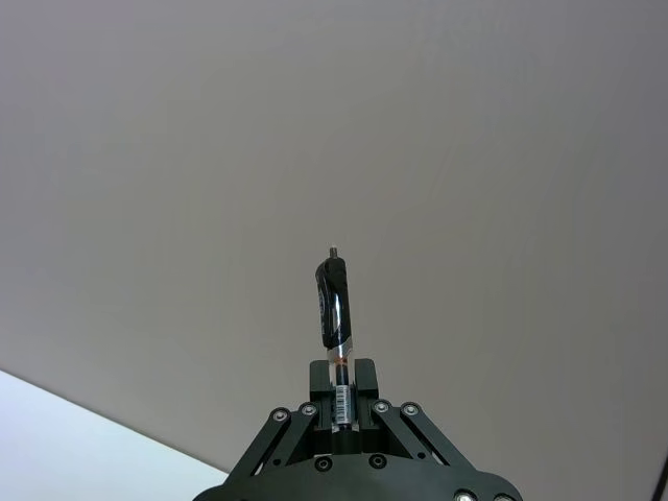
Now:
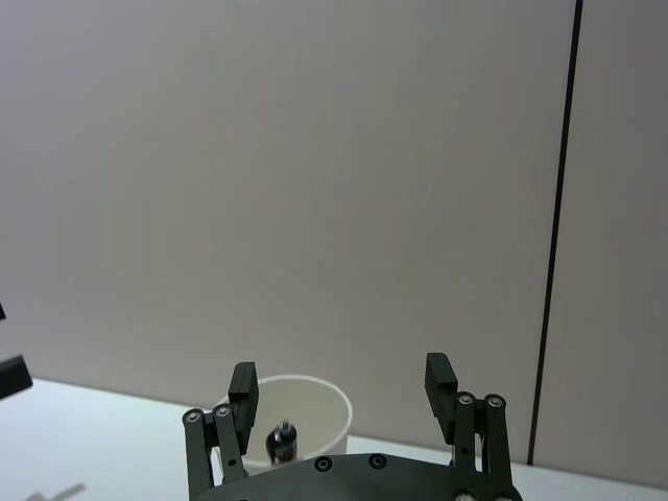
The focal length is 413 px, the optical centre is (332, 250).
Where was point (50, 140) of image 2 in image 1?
[87, 96]
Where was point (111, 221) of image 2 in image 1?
[134, 204]
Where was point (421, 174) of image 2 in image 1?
[542, 226]
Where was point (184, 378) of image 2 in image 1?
[177, 408]
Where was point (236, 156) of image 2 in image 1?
[305, 156]
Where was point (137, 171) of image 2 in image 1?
[179, 152]
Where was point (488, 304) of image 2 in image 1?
[595, 411]
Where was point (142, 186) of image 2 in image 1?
[181, 170]
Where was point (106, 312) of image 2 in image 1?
[104, 309]
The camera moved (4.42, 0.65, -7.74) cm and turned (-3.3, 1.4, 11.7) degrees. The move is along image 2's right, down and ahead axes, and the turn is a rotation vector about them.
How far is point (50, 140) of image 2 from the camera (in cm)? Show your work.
Same point in image 1: (87, 96)
Lens distortion: small
Corrected for the turn = (87, 96) rotated by (3.3, -1.4, -11.7) degrees = (38, 122)
Disparity in y = 122 − 140 = -18 px
Pixels from centre = 122 − 250 = -128 px
Depth = (focal length × move down − pixels from centre × move ahead) ÷ disparity = (413 × 0.65 − (-128) × (-7.74)) ÷ (-18) = (268.45 − 990.72) ÷ (-18) = -722.27 ÷ (-18) = 40.1 cm
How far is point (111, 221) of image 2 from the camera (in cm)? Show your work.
Same point in image 1: (134, 204)
Lens distortion: small
Corrected for the turn = (134, 204) rotated by (3.3, -1.4, -11.7) degrees = (113, 222)
Disparity in x = 113 − 111 = 2 px, too small to triangulate
Depth by eye ≈ 42.1 cm
